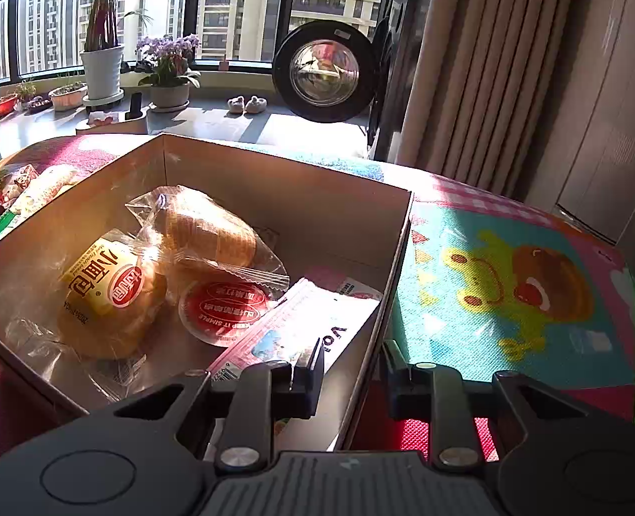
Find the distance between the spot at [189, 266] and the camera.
Around 20.3 centimeters
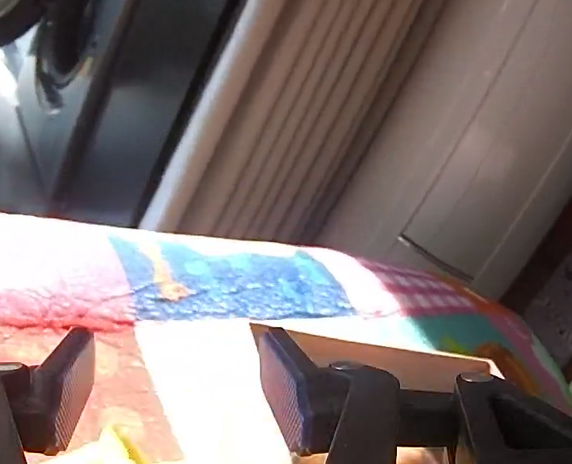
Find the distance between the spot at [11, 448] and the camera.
Around 7.1 centimeters
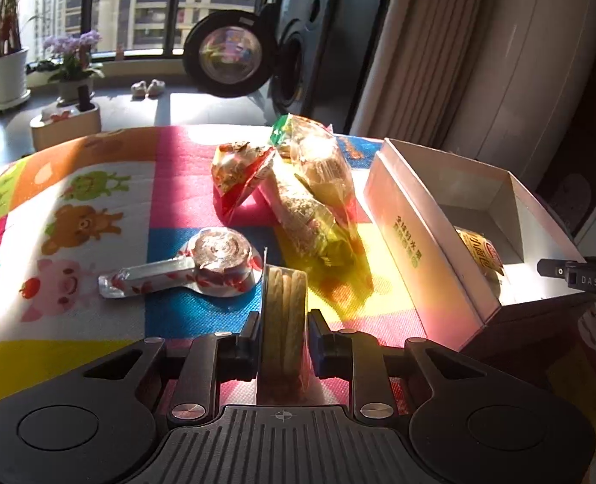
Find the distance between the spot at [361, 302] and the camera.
Around 22.8 centimeters
